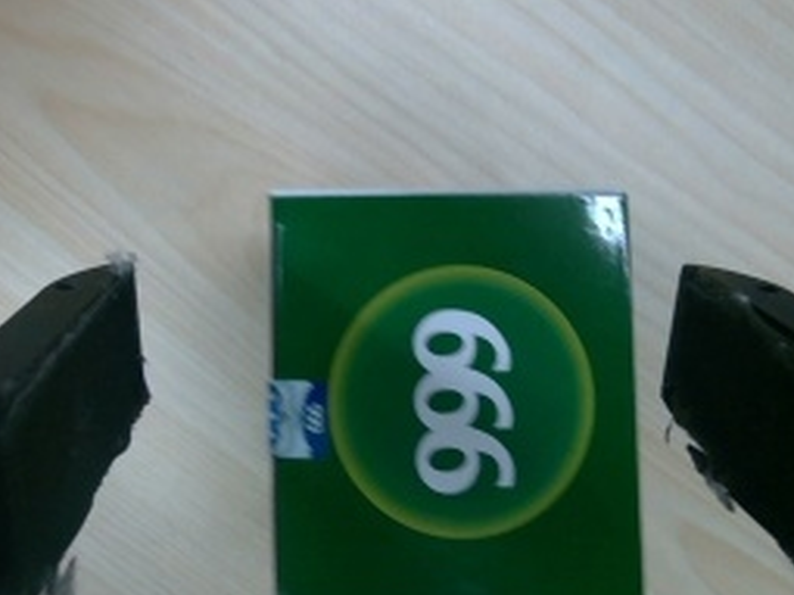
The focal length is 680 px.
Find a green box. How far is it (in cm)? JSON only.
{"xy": [456, 394], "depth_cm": 13.5}
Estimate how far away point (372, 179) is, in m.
0.21
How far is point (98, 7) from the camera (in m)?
0.21
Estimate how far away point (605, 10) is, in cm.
22.1
